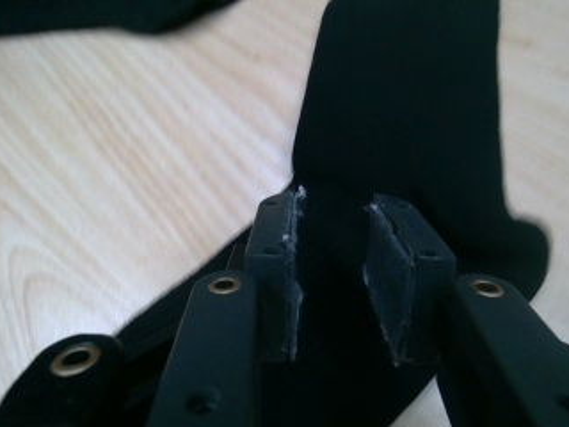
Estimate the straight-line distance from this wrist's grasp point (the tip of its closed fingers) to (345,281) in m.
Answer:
0.01

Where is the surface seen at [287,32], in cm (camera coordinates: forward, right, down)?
(19.3, 0.2, -9.0)

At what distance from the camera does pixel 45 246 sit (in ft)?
0.47

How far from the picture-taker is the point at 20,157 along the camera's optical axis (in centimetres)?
16.8

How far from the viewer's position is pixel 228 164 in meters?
0.15

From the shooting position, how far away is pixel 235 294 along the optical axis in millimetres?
71

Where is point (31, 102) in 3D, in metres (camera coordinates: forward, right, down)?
(0.184, -0.118, -0.052)

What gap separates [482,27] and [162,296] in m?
0.18

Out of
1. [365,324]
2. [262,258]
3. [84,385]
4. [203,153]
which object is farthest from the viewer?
[203,153]

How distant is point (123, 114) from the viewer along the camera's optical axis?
6.87 inches

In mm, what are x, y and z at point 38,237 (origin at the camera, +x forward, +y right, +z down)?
(147, -91, 9)

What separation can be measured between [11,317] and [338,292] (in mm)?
109

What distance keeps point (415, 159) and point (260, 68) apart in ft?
0.28

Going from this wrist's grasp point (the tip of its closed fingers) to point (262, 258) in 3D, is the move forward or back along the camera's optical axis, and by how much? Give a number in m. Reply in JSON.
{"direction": "back", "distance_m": 0.035}

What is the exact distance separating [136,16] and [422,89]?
0.15m

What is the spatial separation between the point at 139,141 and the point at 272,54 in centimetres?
7.5

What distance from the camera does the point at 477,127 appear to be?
15.2cm

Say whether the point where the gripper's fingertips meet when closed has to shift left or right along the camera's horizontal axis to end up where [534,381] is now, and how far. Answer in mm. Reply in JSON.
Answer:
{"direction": "right", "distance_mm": 20}

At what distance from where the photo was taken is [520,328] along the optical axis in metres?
0.06

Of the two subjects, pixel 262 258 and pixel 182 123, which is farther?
pixel 182 123

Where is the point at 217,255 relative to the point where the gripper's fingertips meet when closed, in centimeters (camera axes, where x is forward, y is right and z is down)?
(2.4, -3.7, 0.6)

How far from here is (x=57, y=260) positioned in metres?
0.14

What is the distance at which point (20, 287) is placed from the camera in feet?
0.45

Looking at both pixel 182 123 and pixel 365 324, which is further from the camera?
pixel 182 123

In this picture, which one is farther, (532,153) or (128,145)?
(128,145)

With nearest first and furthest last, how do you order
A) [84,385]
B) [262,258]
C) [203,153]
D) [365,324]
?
[84,385]
[262,258]
[365,324]
[203,153]

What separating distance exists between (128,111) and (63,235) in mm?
63
